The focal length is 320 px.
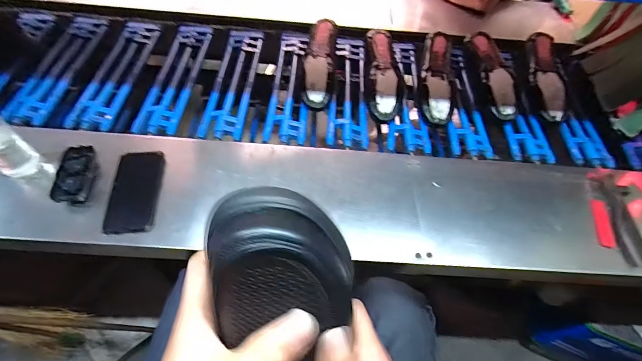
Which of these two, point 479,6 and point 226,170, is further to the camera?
point 479,6

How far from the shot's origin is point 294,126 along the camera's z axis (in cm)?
75.3

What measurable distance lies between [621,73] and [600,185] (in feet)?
1.005

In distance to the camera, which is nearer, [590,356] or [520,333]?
[590,356]

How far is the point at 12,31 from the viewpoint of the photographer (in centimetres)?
82.2

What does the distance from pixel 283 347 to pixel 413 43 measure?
971 millimetres

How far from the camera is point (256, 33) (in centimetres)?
94.8

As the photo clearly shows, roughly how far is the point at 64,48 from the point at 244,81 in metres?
0.492

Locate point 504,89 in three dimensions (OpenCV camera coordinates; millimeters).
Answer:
(440, -218, 776)

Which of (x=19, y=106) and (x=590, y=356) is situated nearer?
(x=19, y=106)

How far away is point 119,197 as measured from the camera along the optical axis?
0.578 m

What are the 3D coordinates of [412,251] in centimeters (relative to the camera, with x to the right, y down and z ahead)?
(15.7, 12.3, 55.7)

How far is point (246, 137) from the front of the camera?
3.351 ft

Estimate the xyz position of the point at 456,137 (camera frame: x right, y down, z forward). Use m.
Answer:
(0.318, -0.100, 0.761)

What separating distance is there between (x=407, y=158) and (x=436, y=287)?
0.722 meters

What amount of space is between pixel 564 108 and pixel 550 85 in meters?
0.066

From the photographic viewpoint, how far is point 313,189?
60.4 cm

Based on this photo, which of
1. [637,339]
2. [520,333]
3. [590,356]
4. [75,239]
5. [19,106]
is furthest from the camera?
[520,333]

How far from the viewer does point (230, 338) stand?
19.0 centimetres

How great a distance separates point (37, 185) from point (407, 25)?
1.220 m

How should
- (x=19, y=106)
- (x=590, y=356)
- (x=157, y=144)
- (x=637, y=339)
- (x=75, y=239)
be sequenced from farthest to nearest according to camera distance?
1. (x=590, y=356)
2. (x=637, y=339)
3. (x=19, y=106)
4. (x=157, y=144)
5. (x=75, y=239)

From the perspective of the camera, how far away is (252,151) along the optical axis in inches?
25.34

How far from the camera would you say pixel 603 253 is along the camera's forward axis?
1.950 ft
